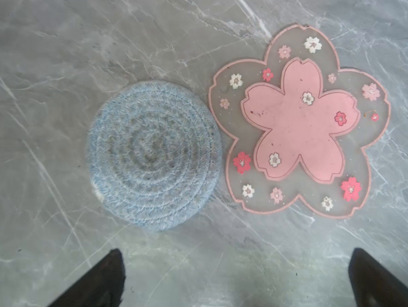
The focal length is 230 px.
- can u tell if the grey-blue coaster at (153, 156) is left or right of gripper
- Left
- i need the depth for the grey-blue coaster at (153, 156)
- About 184 mm
